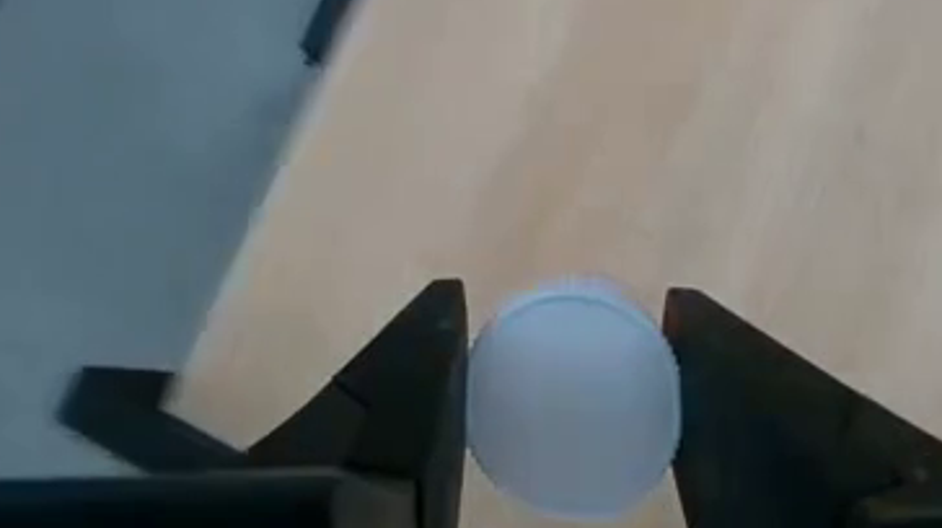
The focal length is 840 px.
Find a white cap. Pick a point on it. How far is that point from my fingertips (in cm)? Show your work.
Where the fingertips would meet: pixel (581, 332), depth ≈ 11.0 cm
White cap: pixel (575, 379), depth ≈ 9.5 cm
Forward = object depth − fingertip depth = 9.5 − 11.0 = -1.5 cm
Right of the fingertips ≈ -0.2 cm
Down from the fingertips ≈ 0.3 cm
Straight-line distance = √(forward² + right² + down²) = √((-1.5)² + (-0.2)² + 0.3²) = 1.5 cm
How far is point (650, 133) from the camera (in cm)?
17.6
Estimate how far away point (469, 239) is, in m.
0.181
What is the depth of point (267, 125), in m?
1.207
